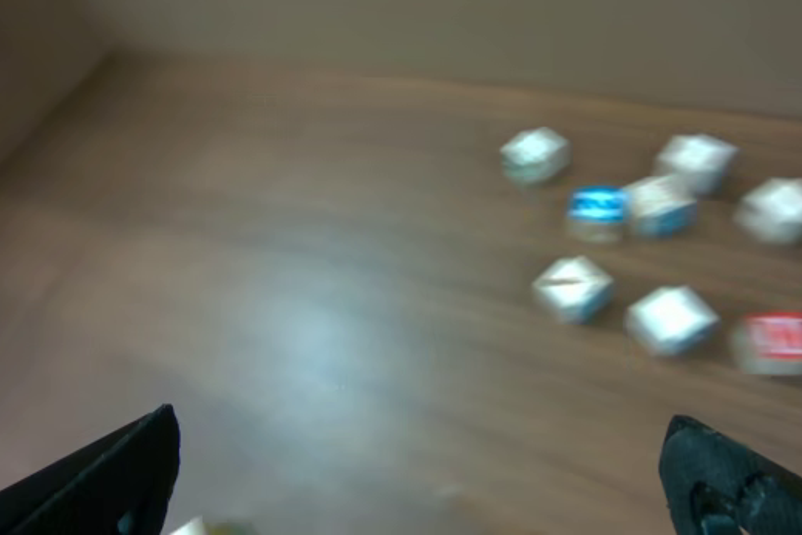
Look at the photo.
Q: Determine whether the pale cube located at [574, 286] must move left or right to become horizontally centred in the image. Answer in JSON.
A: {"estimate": "left"}
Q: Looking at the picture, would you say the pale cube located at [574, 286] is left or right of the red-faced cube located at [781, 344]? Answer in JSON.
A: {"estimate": "left"}
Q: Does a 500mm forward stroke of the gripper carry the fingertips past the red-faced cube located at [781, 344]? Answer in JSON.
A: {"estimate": true}
